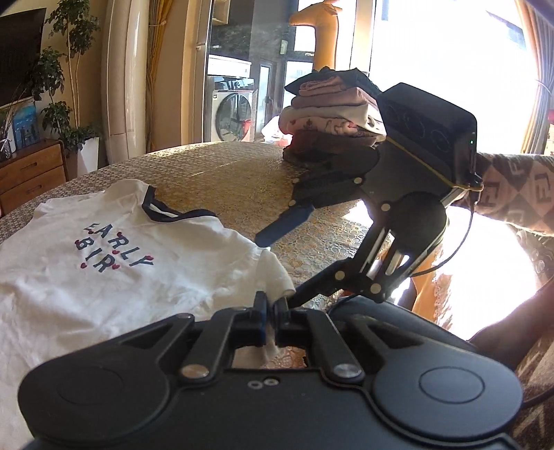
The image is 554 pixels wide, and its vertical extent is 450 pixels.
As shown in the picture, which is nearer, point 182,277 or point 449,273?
point 182,277

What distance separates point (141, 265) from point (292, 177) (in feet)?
1.320

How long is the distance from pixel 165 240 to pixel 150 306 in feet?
0.408

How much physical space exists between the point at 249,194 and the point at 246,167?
0.176 meters

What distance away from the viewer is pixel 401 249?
0.442 feet

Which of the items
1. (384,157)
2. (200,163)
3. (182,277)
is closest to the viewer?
(384,157)

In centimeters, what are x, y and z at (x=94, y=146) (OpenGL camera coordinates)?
(-121.2, 61.2, -138.3)

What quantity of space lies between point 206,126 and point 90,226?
162.2 centimetres

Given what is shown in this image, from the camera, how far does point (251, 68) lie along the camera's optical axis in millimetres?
2043

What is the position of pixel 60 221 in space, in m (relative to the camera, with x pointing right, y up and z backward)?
(-0.371, 0.025, -0.339)

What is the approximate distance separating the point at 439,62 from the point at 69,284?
1725mm

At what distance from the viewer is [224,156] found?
0.694 metres

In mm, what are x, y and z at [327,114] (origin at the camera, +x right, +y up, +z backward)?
(137, 301, -579)

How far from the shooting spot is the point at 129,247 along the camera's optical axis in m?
0.309

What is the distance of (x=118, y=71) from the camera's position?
121.5 cm

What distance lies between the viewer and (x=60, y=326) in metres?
0.175

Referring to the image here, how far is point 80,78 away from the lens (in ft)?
3.672

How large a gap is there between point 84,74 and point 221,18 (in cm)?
135.5

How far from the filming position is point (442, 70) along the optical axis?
98.4 centimetres

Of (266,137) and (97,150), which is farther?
(266,137)

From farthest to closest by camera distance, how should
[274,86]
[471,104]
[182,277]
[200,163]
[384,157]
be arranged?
[274,86], [471,104], [200,163], [182,277], [384,157]

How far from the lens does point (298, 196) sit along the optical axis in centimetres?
18.9
